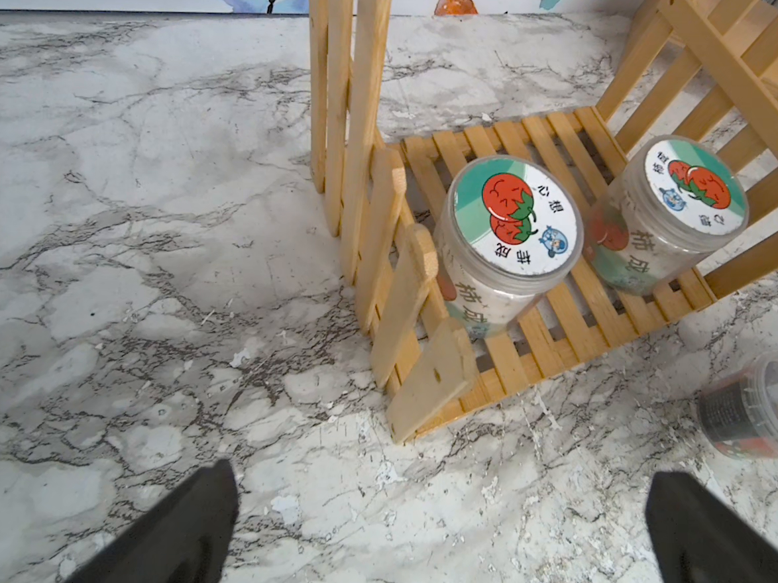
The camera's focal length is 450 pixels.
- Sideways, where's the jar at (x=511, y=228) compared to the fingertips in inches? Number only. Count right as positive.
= 1.6
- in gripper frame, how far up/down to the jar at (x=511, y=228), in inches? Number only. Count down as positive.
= 0.8
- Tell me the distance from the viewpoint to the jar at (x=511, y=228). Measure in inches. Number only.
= 9.9
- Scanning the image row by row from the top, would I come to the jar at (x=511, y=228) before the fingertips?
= yes
